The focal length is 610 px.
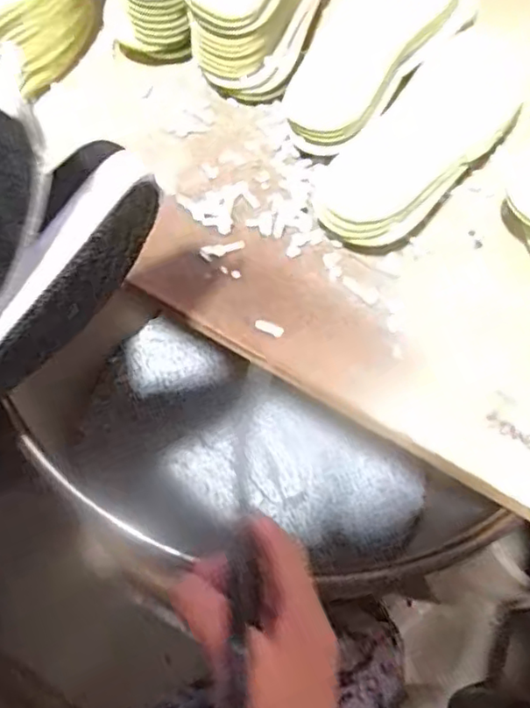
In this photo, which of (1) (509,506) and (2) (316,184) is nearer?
(1) (509,506)

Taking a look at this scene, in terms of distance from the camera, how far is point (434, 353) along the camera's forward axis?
0.445 meters

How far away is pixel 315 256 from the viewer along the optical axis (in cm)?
47.3

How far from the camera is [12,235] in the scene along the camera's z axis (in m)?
0.245

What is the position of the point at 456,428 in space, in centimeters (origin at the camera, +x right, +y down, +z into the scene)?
(13.0, 5.1, 42.0)

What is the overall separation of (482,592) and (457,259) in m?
0.682

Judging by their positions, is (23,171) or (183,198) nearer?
(23,171)

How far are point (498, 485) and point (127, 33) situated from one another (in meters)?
0.482

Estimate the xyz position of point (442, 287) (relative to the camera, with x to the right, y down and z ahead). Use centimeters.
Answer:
(13.5, -5.0, 47.1)

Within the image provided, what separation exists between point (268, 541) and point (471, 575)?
0.784 m

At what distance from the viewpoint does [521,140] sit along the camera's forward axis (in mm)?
528

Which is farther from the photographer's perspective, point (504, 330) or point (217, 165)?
point (217, 165)

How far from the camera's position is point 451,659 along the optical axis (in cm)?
92.5

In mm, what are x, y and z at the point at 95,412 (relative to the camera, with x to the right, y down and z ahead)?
(-243, 84, 864)

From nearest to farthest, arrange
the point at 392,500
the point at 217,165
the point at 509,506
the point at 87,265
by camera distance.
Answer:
the point at 87,265, the point at 509,506, the point at 217,165, the point at 392,500

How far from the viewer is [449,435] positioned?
1.369 ft

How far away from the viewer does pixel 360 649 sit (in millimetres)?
474

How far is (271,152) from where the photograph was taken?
1.678 feet

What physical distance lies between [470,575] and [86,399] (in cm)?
65.5

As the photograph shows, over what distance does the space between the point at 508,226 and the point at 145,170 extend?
0.324m

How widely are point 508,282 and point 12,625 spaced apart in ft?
2.722

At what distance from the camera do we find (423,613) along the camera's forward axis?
958 mm

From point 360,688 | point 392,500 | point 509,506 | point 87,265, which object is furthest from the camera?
point 392,500
